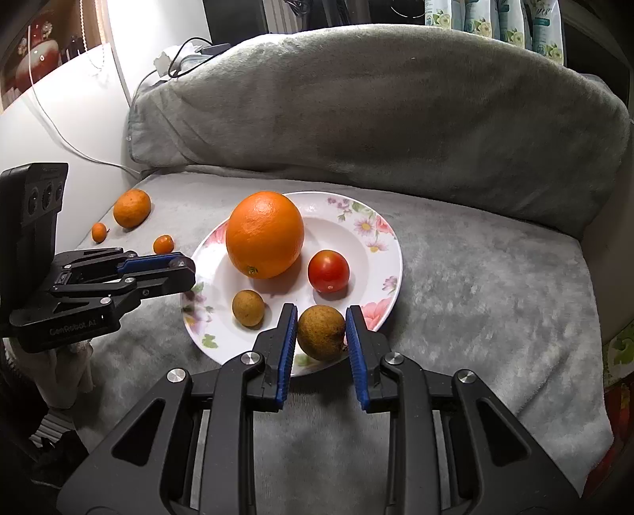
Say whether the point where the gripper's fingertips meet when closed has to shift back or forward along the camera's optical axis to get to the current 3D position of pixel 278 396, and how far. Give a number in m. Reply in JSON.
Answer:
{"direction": "back", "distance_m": 0.065}

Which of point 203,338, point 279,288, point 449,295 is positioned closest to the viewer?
point 203,338

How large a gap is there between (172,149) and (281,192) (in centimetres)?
30.1

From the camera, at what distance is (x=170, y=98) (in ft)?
0.994

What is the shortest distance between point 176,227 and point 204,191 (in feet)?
0.271

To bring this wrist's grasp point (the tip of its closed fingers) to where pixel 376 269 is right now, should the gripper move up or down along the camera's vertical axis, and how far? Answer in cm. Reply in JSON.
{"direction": "up", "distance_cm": 2.2}

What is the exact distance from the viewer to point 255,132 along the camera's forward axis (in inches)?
11.19

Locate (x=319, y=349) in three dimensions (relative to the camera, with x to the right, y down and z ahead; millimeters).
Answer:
(1, 50, 117)

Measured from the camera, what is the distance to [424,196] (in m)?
0.260

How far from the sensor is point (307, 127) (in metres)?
0.253

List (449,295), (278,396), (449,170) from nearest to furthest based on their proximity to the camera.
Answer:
(278,396)
(449,295)
(449,170)

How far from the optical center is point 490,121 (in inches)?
6.52

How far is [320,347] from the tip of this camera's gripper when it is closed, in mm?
18

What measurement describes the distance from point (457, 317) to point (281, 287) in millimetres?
143

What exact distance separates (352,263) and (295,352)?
8.8cm

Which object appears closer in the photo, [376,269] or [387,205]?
[376,269]

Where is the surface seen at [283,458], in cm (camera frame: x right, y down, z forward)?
(-2.1, 12.6, 10.6)

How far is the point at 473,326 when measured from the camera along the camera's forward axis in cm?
15.0

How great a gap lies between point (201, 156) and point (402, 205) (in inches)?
13.82

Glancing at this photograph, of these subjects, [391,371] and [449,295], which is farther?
[449,295]

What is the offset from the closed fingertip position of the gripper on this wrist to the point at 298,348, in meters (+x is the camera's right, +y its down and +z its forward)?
(-0.014, 0.024, 0.013)

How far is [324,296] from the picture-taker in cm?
18.8

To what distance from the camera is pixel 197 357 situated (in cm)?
16.3

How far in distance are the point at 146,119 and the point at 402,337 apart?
596 mm

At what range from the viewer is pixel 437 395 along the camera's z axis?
6.2 centimetres

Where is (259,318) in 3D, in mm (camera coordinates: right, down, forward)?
(-43, 50, 170)
